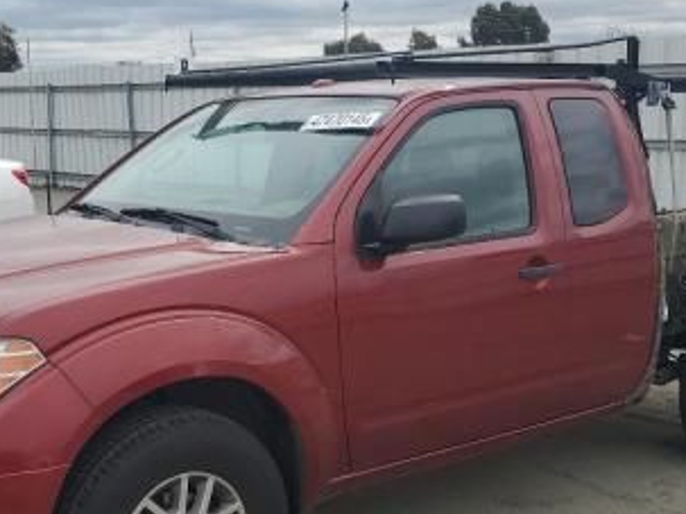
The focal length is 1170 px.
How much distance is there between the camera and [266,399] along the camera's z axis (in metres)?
3.80

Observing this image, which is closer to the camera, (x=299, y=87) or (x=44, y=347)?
(x=44, y=347)

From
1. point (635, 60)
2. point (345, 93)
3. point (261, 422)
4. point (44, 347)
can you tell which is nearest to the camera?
point (44, 347)

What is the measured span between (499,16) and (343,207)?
137 feet

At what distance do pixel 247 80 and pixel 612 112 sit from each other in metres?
1.55

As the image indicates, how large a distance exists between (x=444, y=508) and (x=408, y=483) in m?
0.34

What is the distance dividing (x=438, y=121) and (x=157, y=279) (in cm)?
137

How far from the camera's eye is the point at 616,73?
5.41m

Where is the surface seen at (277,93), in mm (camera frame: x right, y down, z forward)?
(-270, -664, 4820)

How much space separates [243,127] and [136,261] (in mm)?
1143

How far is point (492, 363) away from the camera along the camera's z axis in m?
4.39

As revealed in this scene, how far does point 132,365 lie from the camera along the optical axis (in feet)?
11.0

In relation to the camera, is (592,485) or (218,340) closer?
(218,340)

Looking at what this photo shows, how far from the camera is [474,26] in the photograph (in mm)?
40436

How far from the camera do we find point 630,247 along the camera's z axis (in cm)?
489

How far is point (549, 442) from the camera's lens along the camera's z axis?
597 centimetres

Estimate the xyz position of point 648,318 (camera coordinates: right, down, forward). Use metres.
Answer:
(1.30, 0.26, 5.03)

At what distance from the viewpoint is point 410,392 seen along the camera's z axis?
413 centimetres

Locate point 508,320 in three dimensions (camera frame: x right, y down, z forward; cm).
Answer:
(62, 24, 442)

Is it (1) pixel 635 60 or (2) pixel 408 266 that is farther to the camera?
(1) pixel 635 60

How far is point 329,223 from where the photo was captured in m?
3.95

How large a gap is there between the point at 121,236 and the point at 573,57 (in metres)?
12.1

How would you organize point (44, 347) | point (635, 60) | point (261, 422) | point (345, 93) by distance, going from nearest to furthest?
point (44, 347) → point (261, 422) → point (345, 93) → point (635, 60)
